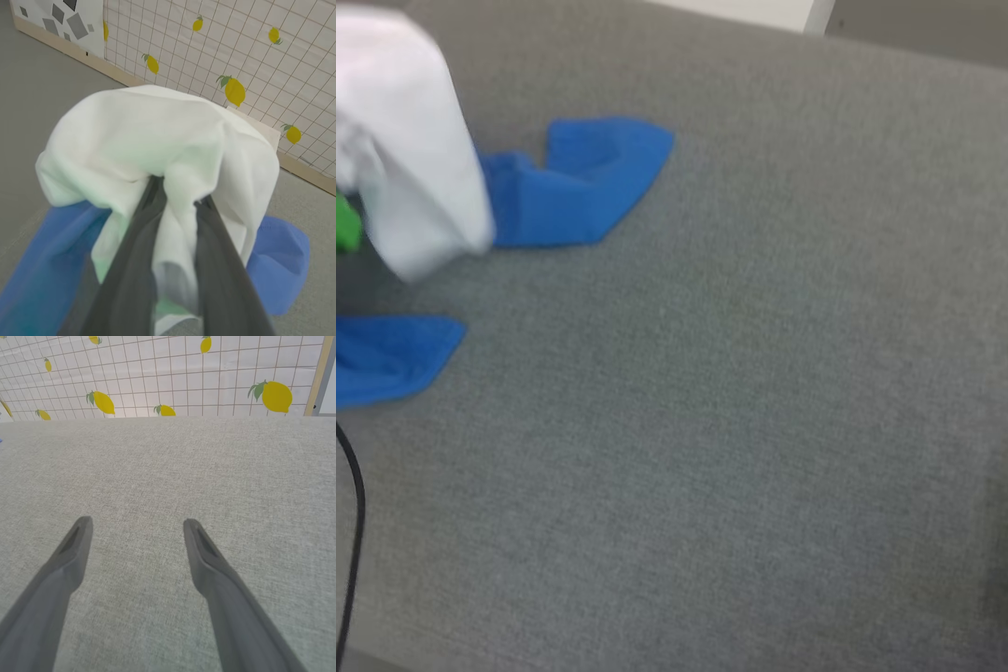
Operator: How far into the scene is the surface at x=139, y=502, counting from the camera (centimeters)?
Robot: 17.8 cm.
Operator: From this vantage point, how far off is the grid-patterned panel at x=204, y=378 (centimeters)?
Robot: 69.4 cm.
Operator: Distance to the surface at x=287, y=441 exceeds distance to the surface at x=249, y=557 by how much (centimeters)?
Robot: 9.0 cm.
